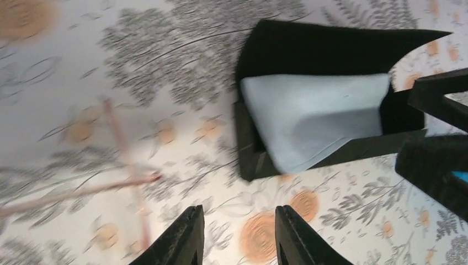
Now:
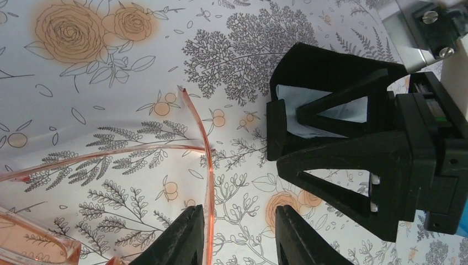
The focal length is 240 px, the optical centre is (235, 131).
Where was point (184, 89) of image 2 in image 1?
[109, 100]
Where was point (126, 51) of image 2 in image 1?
[12, 55]
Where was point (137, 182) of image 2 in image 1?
[57, 232]
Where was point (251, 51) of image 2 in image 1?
[207, 30]
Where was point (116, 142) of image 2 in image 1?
[17, 185]
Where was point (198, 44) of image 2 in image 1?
[124, 31]
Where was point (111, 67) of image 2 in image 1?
out of view
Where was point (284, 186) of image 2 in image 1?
[265, 205]
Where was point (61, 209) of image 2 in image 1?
out of view
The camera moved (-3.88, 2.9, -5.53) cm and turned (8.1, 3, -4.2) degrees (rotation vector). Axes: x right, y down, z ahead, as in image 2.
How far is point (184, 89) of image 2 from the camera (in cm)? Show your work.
In image 1: (109, 100)
Lens distortion: small
Without the rotation = (109, 100) rotated by (-8.1, -3, 4.2) degrees = (95, 124)
Parallax in x = 95 - 184 = -89 px
Pixels from centre = 95 - 235 = -140 px
Depth = (focal length × move right - pixels from centre × move ahead) / parallax = (240 × (-3.88) - (-140) × (-5.53)) / (-89) = (-931.2 - 774.2) / (-89) = -1705.4 / (-89) = 19.2 cm
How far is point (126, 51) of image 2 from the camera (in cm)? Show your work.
In image 1: (12, 55)
Lens distortion: small
Without the rotation = (12, 55) rotated by (-8.1, -3, 4.2) degrees = (2, 72)
Parallax in x = 2 - 126 = -124 px
Pixels from centre = 2 - 235 = -233 px
Depth = (focal length × move right - pixels from centre × move ahead) / parallax = (240 × (-3.88) - (-233) × (-5.53)) / (-124) = (-931.2 - 1288.49) / (-124) = -2219.69 / (-124) = 17.9 cm
